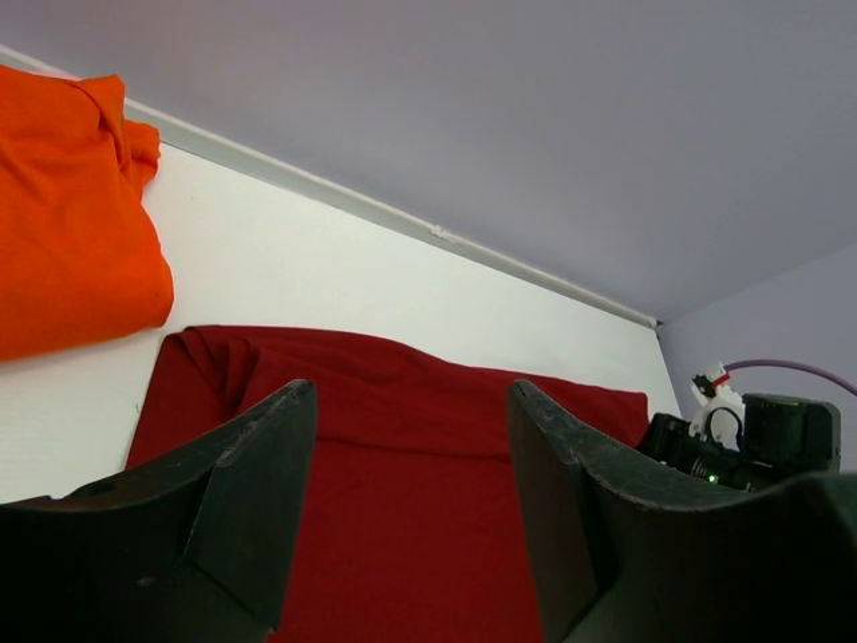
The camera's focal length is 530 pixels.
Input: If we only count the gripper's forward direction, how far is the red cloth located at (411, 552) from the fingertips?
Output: 0.049 m
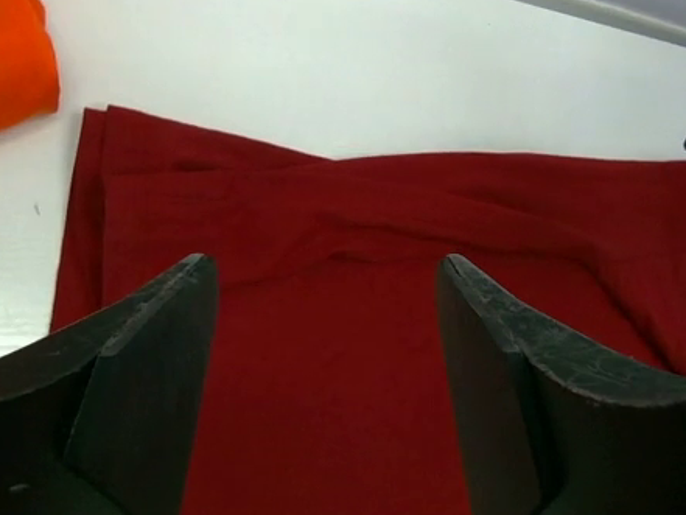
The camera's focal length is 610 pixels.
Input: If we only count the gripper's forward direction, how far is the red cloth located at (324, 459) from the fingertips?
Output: 0.032 m
